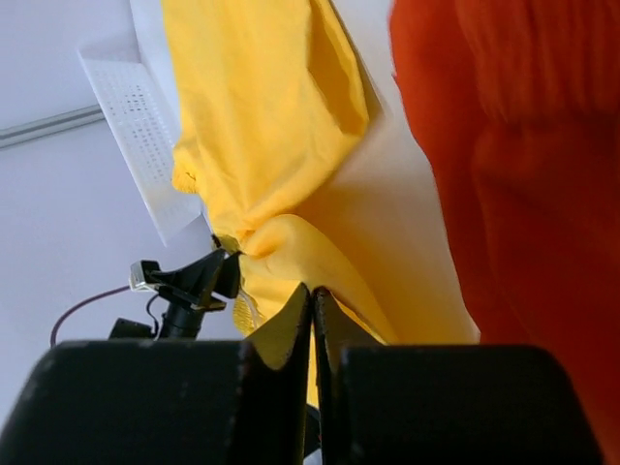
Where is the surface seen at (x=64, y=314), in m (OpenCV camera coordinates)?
(-0.534, 0.169, 0.801)

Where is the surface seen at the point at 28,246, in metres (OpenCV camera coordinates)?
(-0.621, 0.024, 0.813)

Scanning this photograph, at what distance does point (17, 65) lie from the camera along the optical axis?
0.643m

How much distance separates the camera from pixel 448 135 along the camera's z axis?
0.360ft

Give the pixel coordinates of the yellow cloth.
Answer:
(263,116)

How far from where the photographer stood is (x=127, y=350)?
0.120ft

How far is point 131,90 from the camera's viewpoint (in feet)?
2.255

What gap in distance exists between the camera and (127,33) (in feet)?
2.235

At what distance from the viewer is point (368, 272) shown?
24.0cm

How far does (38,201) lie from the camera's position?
2.724 ft

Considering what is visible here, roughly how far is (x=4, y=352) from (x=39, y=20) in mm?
641

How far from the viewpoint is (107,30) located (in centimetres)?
65.5

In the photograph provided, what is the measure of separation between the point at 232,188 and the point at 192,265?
0.206 metres

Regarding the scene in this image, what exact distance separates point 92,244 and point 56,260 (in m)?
0.077

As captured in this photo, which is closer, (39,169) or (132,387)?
(132,387)

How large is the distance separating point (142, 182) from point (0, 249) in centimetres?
42.0

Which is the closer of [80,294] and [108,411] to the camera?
[108,411]
